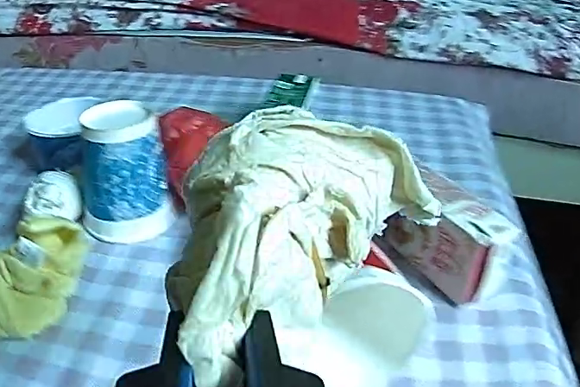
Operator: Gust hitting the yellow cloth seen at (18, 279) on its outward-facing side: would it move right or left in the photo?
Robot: Right
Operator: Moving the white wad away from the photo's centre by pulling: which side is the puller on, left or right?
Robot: Left
